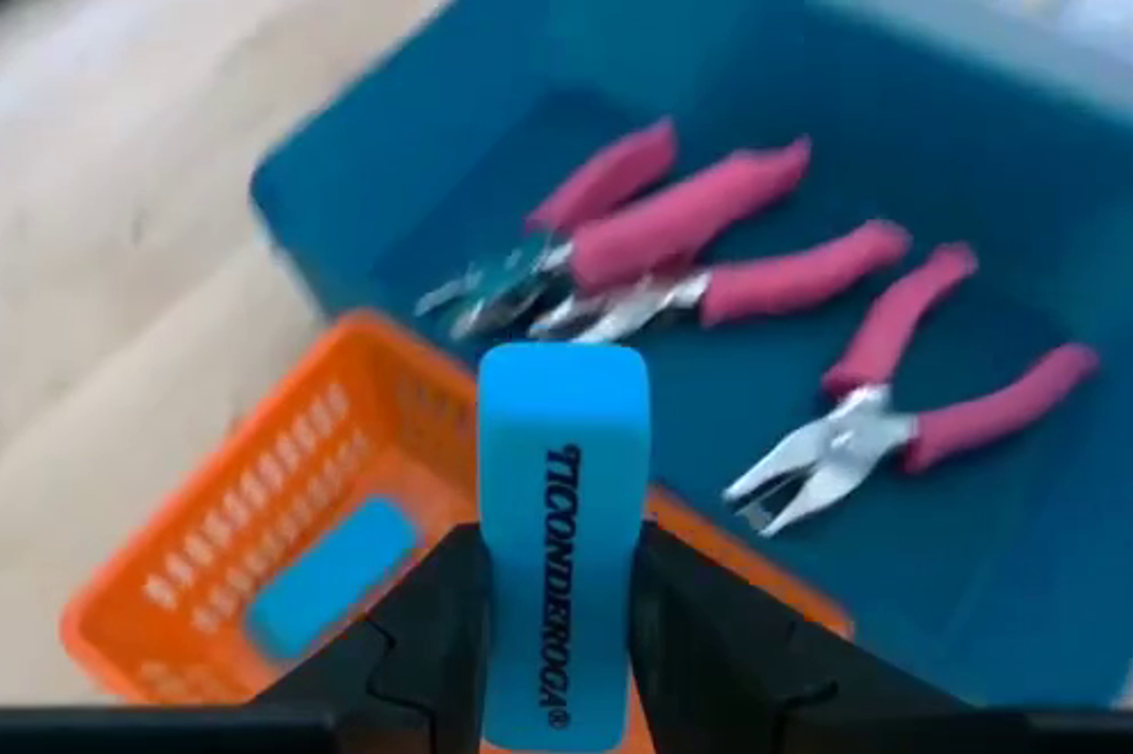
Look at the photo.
<question>If the image were flipped horizontally, which would be further left, the light-blue eraser at 563,389 or the pink pliers at 832,448?</question>
<answer>The pink pliers</answer>
<question>Which way do you tap the light-blue eraser at 563,389, right or left in this view, to open the gap between it and the pink pliers at 832,448?</question>
<answer>Left</answer>
<question>If the camera pans steadily, which direction, right or left, makes the orange tray at 362,430 drop out of view soonest?</question>
<answer>Right</answer>
<question>To bring the camera into contact with one of the light-blue eraser at 563,389 or the pink pliers at 832,448, which needs less travel?</question>
<answer>The light-blue eraser</answer>
